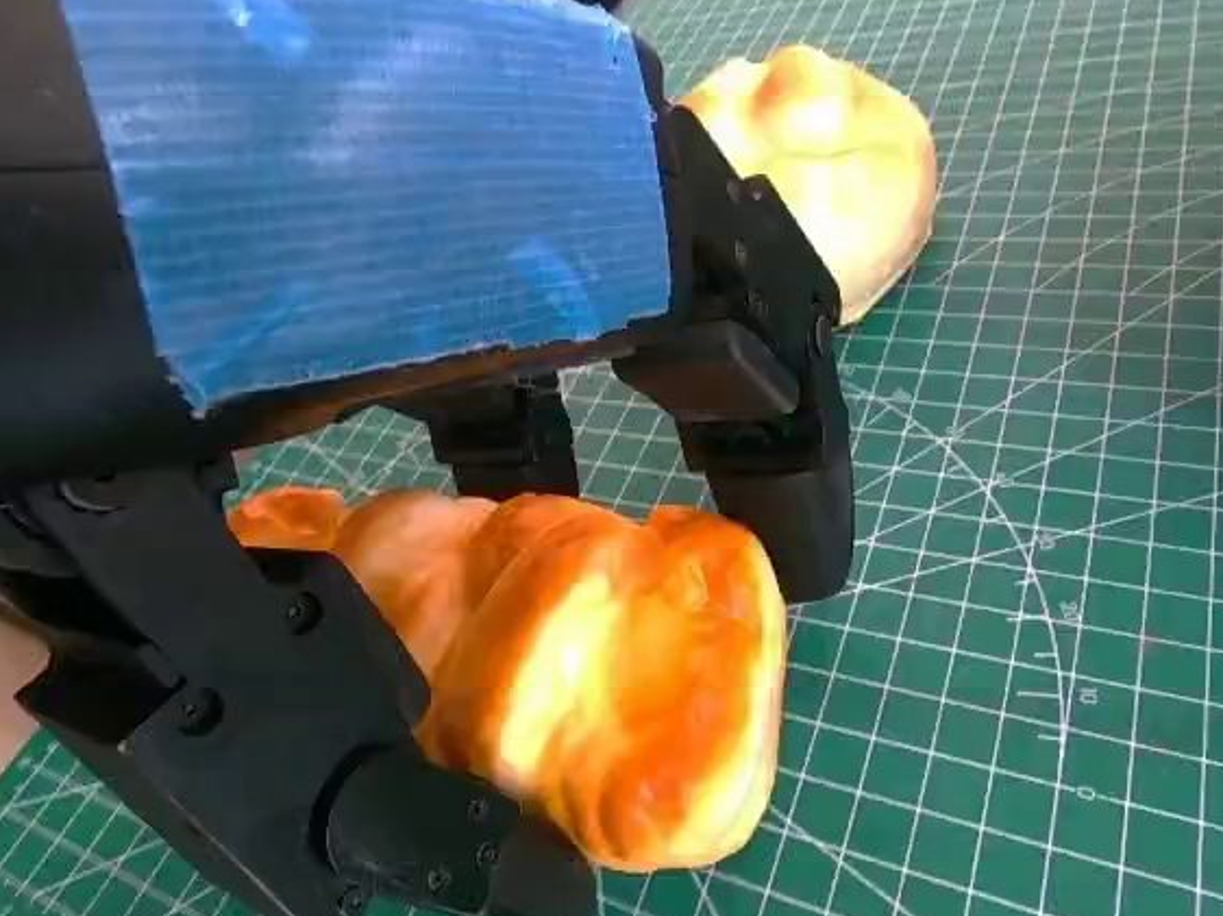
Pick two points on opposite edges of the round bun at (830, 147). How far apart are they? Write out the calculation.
Real size ≈ 6.2 cm
Edges: (764, 56), (912, 260)
Size in the image = √((912 - 764)² + (260 - 56)²) = 252 px
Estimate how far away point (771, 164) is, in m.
0.19
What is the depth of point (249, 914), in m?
0.16
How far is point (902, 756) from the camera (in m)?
0.14
